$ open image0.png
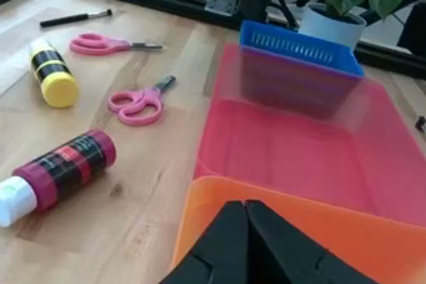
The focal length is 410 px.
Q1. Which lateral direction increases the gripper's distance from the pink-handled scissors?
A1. Right

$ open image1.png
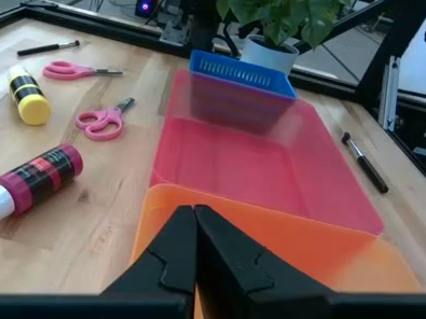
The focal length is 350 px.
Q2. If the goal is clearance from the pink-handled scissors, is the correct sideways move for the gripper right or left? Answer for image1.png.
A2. Right

